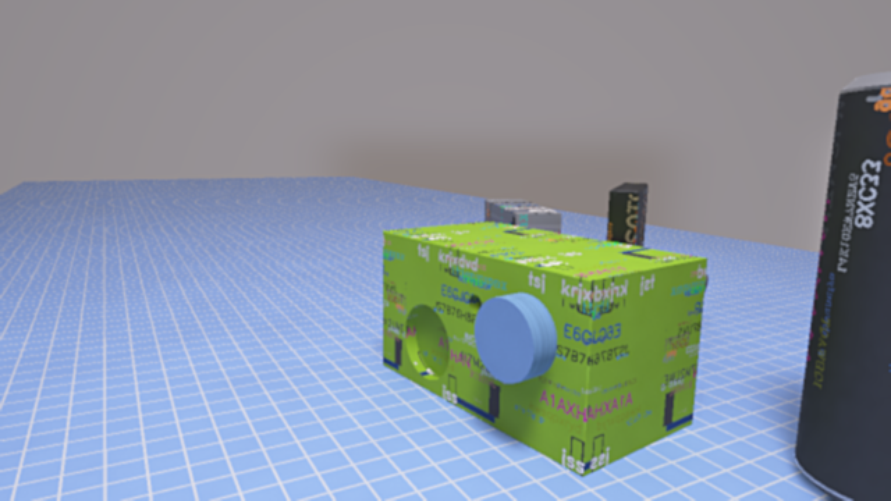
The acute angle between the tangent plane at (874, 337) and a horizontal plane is 90 degrees.
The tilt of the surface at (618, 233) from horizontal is 90 degrees.
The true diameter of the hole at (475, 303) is 0.8 centimeters.
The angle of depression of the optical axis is 10 degrees.
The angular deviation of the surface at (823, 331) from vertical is 0 degrees.
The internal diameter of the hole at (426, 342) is 3.5 centimeters.
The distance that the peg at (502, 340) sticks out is 1.1 centimeters.
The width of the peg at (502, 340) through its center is 3.1 centimeters.
